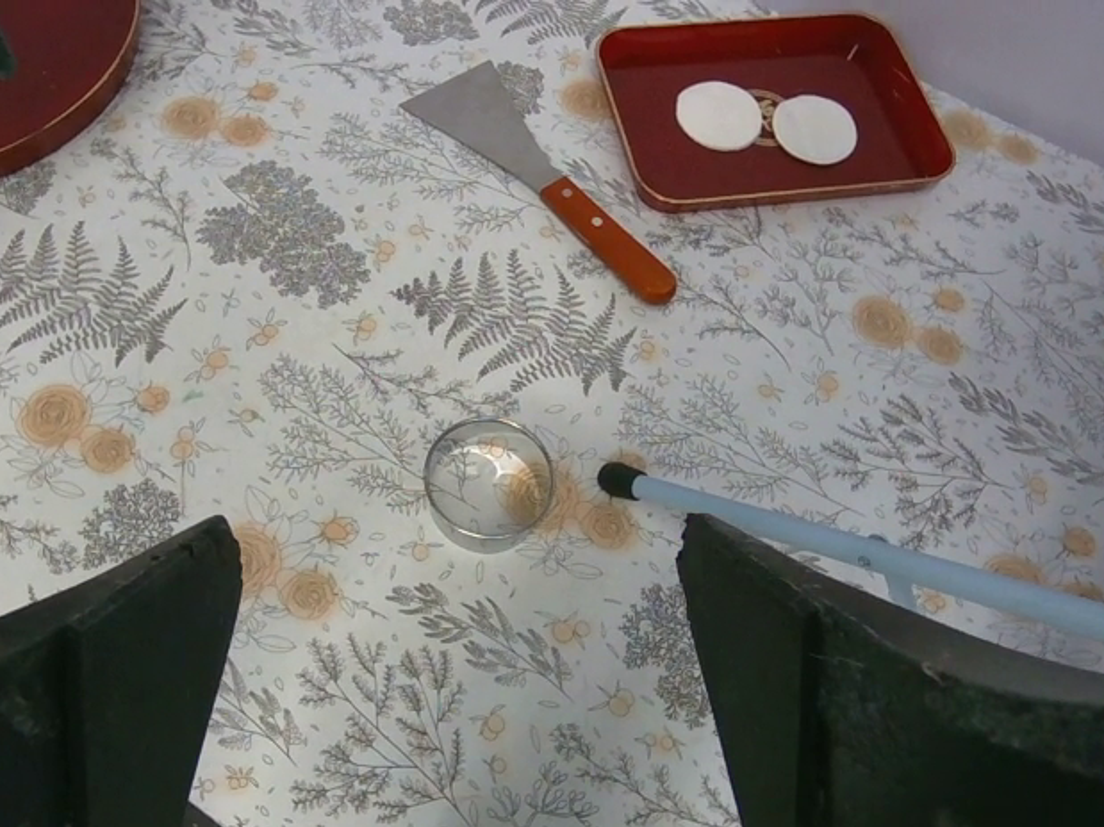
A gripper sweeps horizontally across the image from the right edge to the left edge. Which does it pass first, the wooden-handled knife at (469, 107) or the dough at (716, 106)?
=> the dough
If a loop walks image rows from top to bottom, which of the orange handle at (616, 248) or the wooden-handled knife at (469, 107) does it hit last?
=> the orange handle
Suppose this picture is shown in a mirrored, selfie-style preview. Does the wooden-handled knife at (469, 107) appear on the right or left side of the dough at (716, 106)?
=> right
